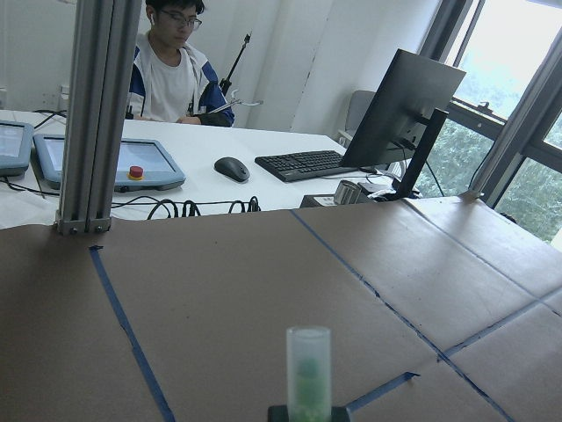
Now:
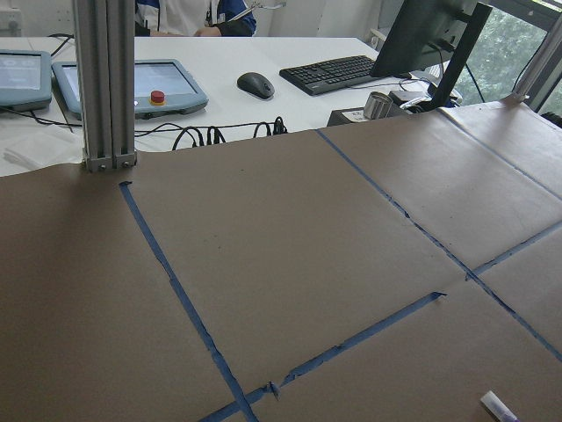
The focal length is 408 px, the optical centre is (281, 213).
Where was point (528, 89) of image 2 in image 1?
[482, 187]
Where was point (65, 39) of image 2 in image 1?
[50, 115]
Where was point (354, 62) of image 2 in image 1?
[324, 156]
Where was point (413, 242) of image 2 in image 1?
[384, 321]
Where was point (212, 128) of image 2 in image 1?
[188, 203]
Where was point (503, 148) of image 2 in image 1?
[464, 237]
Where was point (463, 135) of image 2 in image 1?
[426, 224]
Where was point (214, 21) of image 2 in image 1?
[195, 112]
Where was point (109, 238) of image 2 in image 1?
[72, 301]
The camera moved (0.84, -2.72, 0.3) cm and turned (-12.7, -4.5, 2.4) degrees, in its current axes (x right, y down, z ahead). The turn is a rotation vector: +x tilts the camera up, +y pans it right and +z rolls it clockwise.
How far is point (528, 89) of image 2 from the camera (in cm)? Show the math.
In image 1: (482, 187)
Lens distortion: small
Without the rotation = (482, 187) rotated by (12.7, 4.5, -2.4) degrees = (530, 80)
Parallax in y = 80 - 89 = -9 px, too small to triangulate
Estimated depth ≈ 119.3 cm
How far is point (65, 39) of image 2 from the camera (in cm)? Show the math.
In image 1: (50, 115)
Lens distortion: small
Without the rotation = (50, 115) rotated by (12.7, 4.5, -2.4) degrees = (69, 29)
Parallax in y = 29 - 39 = -10 px
Pixels from centre = 29 - 213 = -184 px
Depth = (focal length × move down - pixels from centre × move ahead) / parallax = (408 × (-2.72) - (-184) × 0.3) / (-10) = (-1109.76 - (-55.2)) / (-10) = -1054.56 / (-10) = 105.5 cm
